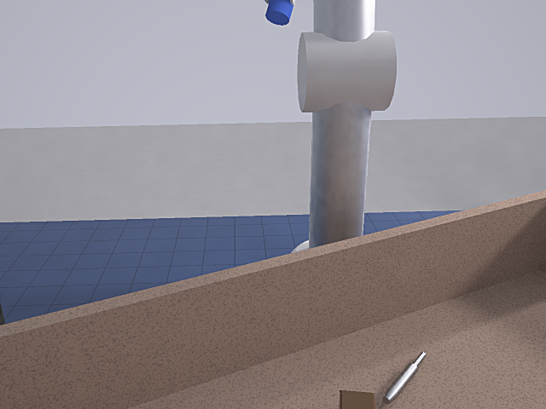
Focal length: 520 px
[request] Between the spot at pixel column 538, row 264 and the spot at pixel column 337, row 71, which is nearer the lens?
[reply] The spot at pixel column 337, row 71.
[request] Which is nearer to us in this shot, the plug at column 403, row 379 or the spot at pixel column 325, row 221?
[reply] The plug at column 403, row 379.
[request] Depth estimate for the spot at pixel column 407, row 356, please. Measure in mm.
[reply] Around 365 millimeters.
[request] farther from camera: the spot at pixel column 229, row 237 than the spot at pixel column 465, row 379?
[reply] Yes.
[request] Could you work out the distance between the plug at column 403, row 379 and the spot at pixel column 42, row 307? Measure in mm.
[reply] Around 289 millimeters.
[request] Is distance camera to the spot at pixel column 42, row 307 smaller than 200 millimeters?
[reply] No.
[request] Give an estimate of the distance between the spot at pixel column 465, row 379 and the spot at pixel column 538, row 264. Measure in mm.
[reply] Around 184 millimeters.
